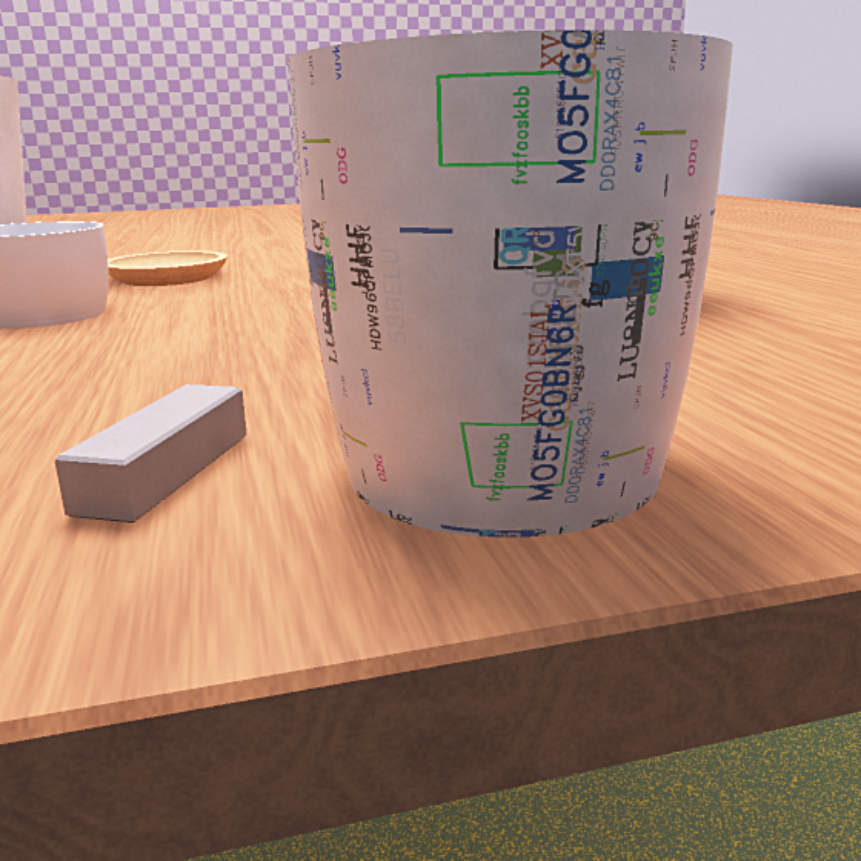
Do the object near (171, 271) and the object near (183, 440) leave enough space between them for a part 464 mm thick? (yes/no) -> No
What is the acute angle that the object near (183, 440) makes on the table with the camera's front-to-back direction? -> 14 deg
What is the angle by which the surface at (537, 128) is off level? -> 89 deg
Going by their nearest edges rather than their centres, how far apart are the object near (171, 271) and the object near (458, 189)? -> 221 mm
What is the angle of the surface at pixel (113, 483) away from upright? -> 0 deg
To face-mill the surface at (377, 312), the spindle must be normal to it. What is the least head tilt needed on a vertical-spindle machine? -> 86 deg
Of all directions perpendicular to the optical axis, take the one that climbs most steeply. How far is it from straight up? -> 20 deg
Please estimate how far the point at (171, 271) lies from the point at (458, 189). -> 332 mm
